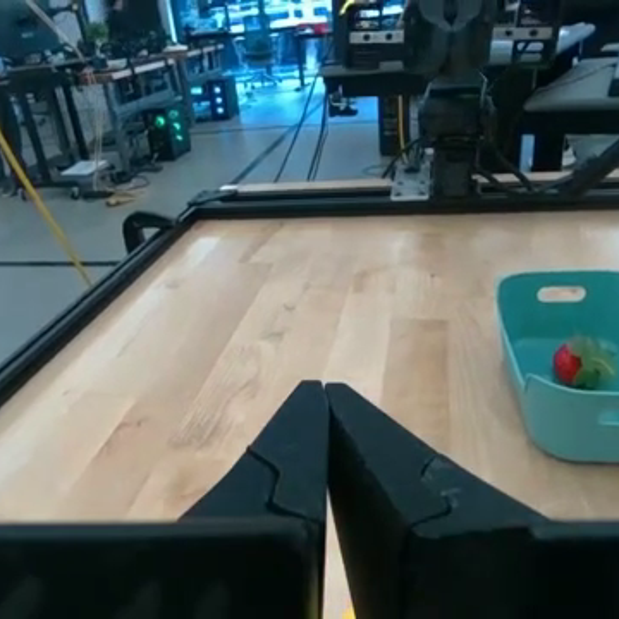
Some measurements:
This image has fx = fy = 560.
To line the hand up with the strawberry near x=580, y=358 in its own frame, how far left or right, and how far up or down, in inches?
Right 7.7 in, then down 4.0 in.
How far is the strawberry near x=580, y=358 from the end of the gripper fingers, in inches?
13.1 in.
